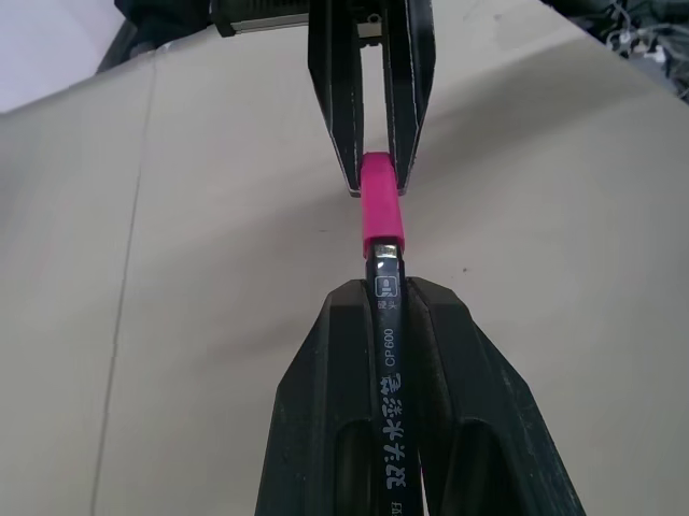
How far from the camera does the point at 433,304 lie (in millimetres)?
78

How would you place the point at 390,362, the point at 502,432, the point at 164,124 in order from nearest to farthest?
the point at 502,432
the point at 390,362
the point at 164,124

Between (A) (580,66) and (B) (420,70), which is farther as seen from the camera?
(A) (580,66)

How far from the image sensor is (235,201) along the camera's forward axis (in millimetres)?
327

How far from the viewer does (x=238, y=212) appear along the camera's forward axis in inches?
12.58

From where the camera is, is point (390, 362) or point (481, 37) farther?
point (481, 37)

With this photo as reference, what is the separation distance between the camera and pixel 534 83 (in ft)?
0.997

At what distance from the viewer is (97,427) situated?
25.7cm

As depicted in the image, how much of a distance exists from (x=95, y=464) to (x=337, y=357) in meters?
0.251

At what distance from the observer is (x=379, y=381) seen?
76 millimetres

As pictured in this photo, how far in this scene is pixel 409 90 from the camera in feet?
0.390

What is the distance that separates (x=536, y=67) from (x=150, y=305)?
331 mm

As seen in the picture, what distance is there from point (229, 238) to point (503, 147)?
198 millimetres

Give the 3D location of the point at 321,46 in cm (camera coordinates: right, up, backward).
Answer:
(-0.7, 6.5, -12.8)

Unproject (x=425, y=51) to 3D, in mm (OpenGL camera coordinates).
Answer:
(24, 61, -123)

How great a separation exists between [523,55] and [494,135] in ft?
0.305

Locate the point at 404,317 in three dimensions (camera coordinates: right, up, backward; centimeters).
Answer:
(1.2, -1.2, -8.6)

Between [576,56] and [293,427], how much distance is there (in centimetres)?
35.0

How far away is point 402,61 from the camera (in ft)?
0.394

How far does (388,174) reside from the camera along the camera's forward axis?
0.369ft

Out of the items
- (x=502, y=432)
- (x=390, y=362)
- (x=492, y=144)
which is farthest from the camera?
(x=492, y=144)

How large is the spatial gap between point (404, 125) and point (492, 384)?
8.0cm
